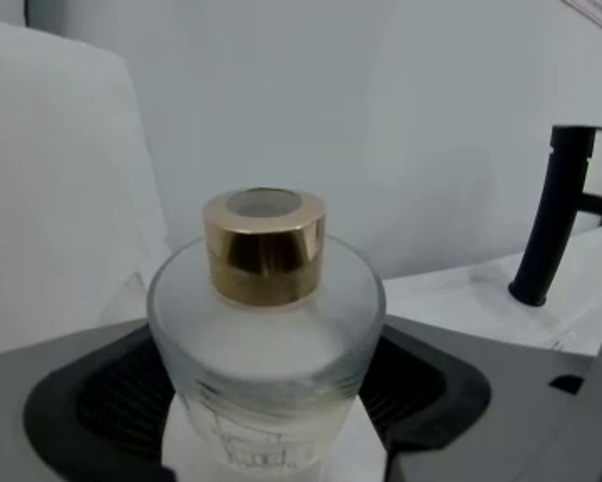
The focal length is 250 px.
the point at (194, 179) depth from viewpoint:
220 mm
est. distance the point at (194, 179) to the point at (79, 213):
122 mm
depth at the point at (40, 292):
84 mm
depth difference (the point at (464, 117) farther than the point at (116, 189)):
93 mm
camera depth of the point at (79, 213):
110 mm
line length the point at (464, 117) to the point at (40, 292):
372 mm
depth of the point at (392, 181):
254 mm
